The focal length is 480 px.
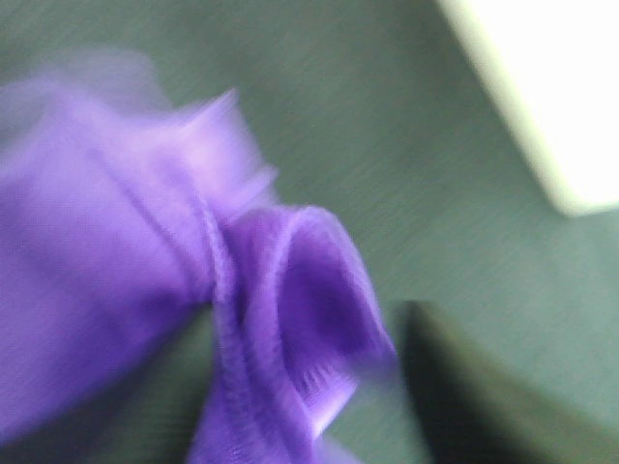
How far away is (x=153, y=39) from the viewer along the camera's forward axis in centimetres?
22.6

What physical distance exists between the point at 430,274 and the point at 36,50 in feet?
0.754

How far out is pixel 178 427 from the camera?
0.101 metres

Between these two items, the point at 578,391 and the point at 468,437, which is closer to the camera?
the point at 468,437

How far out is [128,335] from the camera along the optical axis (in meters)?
0.169

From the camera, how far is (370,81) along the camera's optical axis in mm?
307

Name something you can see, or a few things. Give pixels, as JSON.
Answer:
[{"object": "towel", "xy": [290, 290]}]

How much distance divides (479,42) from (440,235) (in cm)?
14.3

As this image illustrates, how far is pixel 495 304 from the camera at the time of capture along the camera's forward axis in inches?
12.39

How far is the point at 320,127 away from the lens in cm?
27.1

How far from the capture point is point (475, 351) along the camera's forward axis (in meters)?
0.092

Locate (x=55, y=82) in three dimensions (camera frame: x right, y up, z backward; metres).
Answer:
(-0.098, 0.050, -0.188)

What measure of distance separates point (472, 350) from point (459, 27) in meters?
0.298

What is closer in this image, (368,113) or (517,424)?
(517,424)

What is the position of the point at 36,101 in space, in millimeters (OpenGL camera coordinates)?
(-101, 40, -179)

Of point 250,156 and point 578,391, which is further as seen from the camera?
point 578,391

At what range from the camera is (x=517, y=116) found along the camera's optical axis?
34.7cm

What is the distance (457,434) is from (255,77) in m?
0.205
